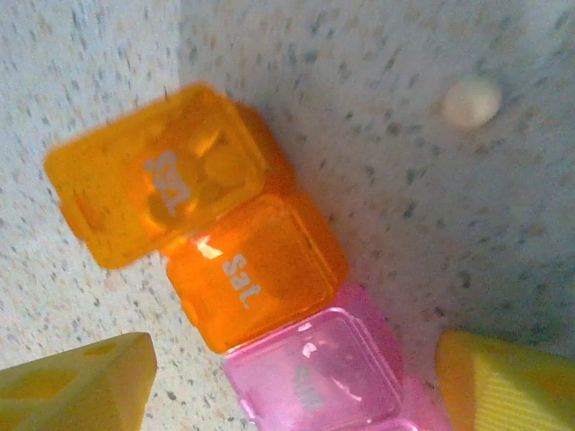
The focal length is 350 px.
<question>I need to center on the containers @ (252,269). Shift left or right?</question>
<answer>Left</answer>
<question>To aim straight at the containers @ (252,269), how far up or down in the gripper's frame should the gripper travel?</question>
<answer>Up: 1.0 inches</answer>
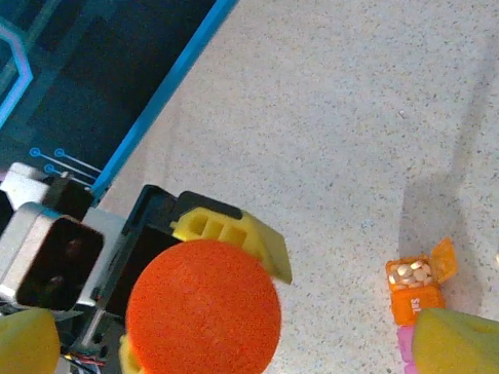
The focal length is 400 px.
<question>I need to center on the containers @ (414,285). Shift left or right?</question>
<answer>Right</answer>
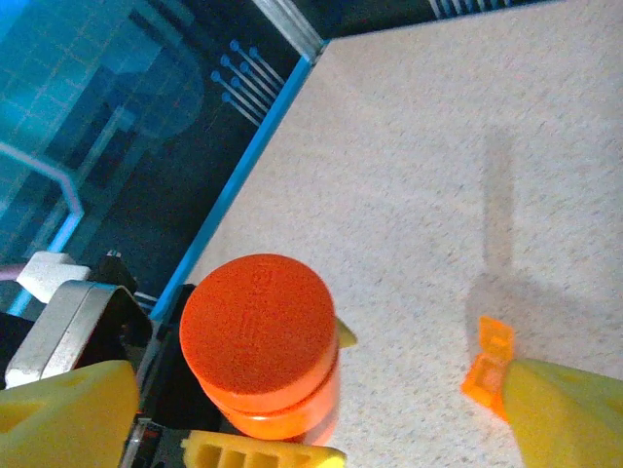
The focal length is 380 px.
<question>I need to center on the capped bottle @ (261,341). Shift left or right?</question>
<answer>Left</answer>
